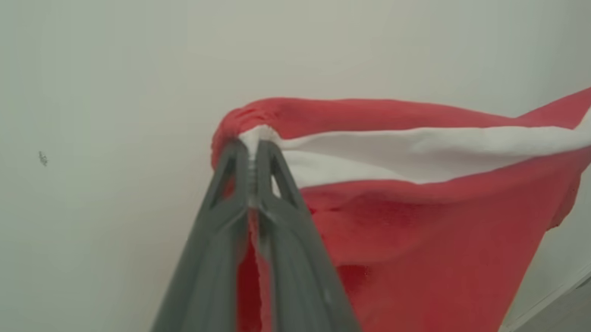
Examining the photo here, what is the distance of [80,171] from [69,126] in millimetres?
31

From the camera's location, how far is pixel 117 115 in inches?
8.81

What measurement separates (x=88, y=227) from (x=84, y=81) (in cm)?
10.1

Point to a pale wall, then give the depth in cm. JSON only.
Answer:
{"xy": [54, 42], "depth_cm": 18.7}

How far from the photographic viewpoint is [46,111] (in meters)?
0.20

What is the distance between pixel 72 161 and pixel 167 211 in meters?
0.08

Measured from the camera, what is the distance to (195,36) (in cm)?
23.9

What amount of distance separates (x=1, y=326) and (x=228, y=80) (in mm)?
231

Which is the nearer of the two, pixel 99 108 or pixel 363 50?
pixel 99 108

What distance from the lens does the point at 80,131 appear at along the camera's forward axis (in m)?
0.21

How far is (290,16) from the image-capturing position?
286 mm

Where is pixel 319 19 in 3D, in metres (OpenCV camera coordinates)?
(0.020, -0.124, 0.307)

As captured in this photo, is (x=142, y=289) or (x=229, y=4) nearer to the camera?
(x=229, y=4)

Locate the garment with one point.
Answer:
(432,216)

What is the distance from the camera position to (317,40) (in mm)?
311

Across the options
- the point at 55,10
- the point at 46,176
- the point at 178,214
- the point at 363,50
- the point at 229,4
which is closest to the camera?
the point at 55,10

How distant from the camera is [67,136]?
8.20 inches

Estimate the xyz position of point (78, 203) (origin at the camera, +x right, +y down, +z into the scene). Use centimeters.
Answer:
(-14.3, 2.6, 22.6)

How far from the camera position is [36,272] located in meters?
0.22
